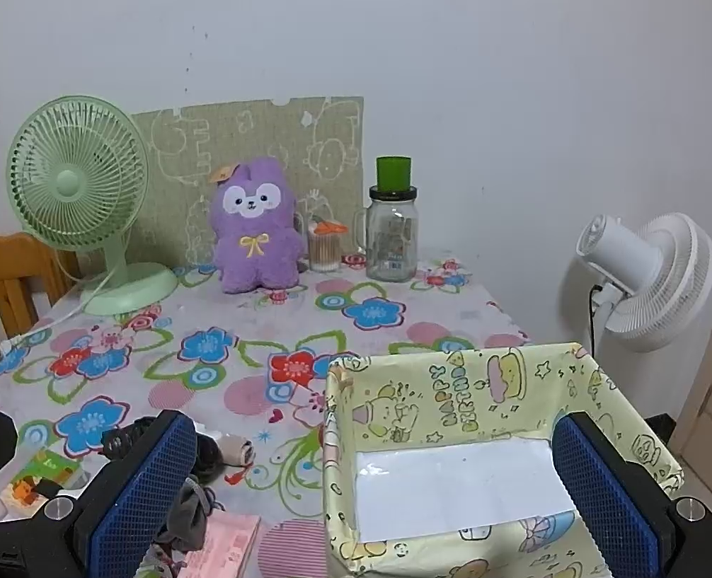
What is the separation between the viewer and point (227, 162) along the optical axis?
28.05 inches

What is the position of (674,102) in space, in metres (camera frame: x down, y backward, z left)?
(-0.435, -0.741, -0.732)

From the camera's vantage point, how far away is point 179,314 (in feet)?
1.93

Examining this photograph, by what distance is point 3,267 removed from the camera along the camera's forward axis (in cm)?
66.6

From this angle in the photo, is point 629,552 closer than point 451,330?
Yes

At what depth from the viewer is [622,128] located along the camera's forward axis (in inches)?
29.94

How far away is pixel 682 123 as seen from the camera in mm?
762

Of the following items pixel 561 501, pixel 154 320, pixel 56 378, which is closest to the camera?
pixel 561 501

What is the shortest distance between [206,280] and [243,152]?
0.745ft

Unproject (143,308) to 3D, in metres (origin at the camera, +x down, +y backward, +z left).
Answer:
(0.029, -0.606, 0.323)

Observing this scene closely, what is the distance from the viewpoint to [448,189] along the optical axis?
77.9 centimetres

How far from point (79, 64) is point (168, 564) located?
2.565ft

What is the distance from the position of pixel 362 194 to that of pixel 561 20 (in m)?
0.53

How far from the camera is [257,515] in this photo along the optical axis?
0.29 metres

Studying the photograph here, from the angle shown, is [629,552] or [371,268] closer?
[629,552]

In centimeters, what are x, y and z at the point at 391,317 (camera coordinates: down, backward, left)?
(3.7, -57.3, -4.6)

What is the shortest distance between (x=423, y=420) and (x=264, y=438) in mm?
145

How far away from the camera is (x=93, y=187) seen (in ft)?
1.58

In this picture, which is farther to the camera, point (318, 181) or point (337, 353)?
point (318, 181)

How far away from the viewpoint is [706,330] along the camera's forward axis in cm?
100.1

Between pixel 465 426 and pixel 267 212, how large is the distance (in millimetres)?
454

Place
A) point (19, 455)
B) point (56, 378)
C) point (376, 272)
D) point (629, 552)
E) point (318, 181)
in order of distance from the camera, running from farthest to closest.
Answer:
point (318, 181) → point (376, 272) → point (56, 378) → point (19, 455) → point (629, 552)

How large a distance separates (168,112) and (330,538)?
71.4 centimetres
